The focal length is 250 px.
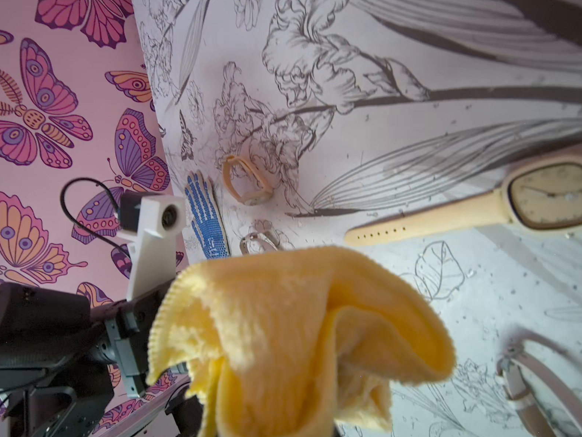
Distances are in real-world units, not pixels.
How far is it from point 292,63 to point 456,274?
0.198 meters

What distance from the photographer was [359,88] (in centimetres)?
18.1

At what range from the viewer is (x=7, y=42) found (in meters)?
0.398

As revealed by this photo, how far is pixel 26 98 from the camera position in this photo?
0.427 meters

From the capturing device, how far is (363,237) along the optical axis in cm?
20.9

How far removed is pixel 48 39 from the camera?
0.431m

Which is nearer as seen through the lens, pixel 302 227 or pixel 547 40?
pixel 547 40

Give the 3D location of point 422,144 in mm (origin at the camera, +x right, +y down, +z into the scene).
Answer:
(82, -44, 162)

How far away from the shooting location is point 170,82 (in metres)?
0.411

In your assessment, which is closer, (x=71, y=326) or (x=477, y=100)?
(x=477, y=100)

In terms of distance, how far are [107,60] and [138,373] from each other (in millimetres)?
593

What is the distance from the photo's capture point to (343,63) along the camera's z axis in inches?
7.24

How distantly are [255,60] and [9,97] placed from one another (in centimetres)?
50.0

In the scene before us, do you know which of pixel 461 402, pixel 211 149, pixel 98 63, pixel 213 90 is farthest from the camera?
pixel 98 63

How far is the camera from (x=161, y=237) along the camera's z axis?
0.206m

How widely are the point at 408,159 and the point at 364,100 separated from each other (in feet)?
0.164

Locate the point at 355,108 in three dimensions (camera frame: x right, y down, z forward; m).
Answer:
(0.047, -0.076, 0.187)

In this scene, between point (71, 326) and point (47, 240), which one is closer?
point (71, 326)

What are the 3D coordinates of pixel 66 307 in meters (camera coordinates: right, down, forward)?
(-0.191, 0.070, 0.201)

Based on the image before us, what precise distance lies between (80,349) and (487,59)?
1.118 feet

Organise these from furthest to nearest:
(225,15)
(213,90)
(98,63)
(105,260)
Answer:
(105,260), (98,63), (213,90), (225,15)

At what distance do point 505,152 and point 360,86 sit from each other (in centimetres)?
9.4

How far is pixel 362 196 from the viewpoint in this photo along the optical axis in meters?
0.204
